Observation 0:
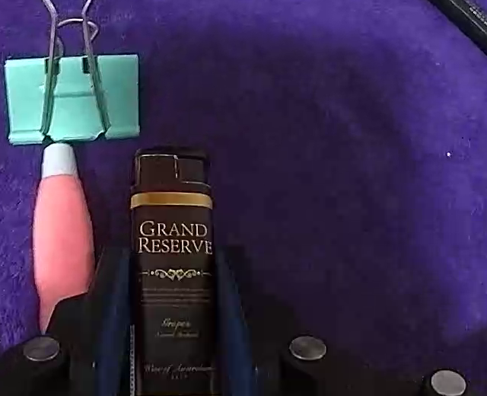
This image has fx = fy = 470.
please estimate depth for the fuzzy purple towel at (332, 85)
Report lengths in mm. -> 175
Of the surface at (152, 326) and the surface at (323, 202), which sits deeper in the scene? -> surface at (323, 202)
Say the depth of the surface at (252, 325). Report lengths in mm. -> 89
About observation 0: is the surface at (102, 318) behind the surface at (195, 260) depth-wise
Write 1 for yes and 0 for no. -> 0
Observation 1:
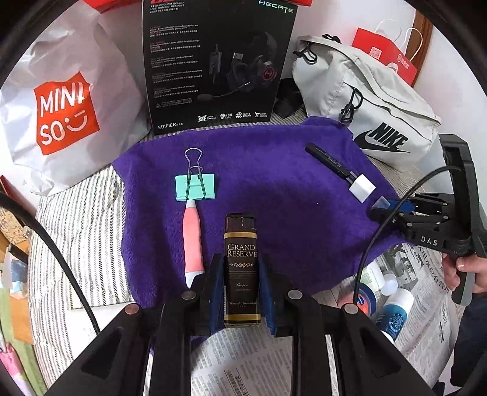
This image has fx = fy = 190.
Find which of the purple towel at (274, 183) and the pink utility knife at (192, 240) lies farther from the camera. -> purple towel
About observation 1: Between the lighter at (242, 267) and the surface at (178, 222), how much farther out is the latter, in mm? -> 64
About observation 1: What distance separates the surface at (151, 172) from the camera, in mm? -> 190
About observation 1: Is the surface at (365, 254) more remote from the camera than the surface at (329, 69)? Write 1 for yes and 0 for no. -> 0
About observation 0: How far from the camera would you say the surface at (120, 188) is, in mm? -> 138
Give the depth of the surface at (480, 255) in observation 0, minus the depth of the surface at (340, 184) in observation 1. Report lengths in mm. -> -75
